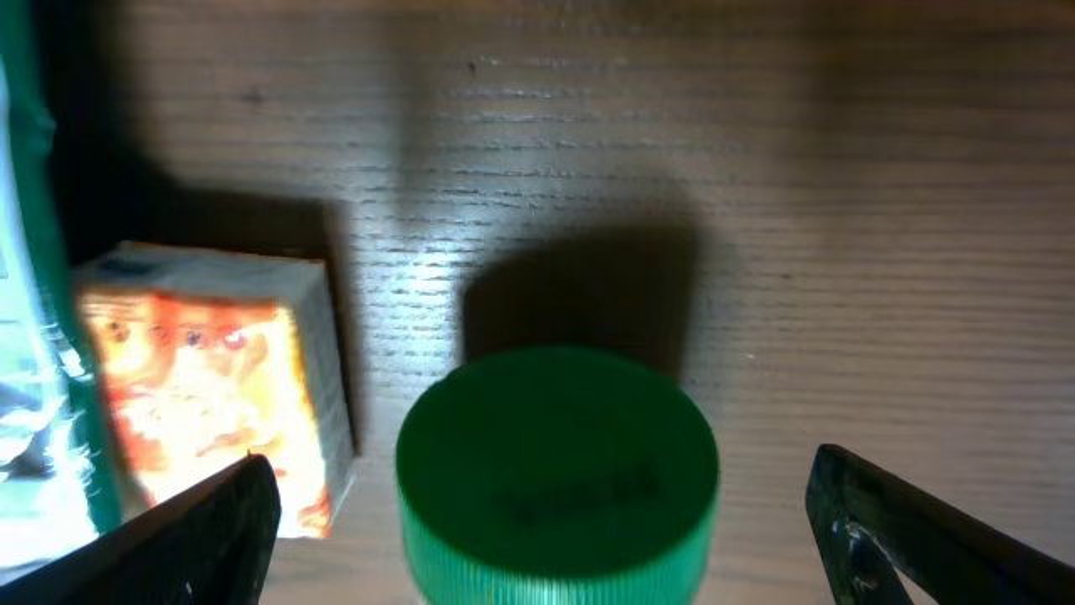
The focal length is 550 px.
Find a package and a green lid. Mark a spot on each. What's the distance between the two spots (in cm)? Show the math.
Package: pixel (207, 320), depth ≈ 11.0 cm
Green lid: pixel (558, 446), depth ≈ 11.0 cm
Offset in the image plane ≈ 7.6 cm
Depth offset = 11.0 - 11.0 = 0.0 cm
Distance = sqrt(offset in the image plane^2 + depth offset^2) = sqrt(7.6^2 + 0.0^2) = 7.6 cm
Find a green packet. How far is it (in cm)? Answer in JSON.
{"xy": [57, 481], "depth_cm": 11.9}
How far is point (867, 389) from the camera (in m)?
0.144
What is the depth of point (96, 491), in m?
0.124
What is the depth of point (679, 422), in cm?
11.6
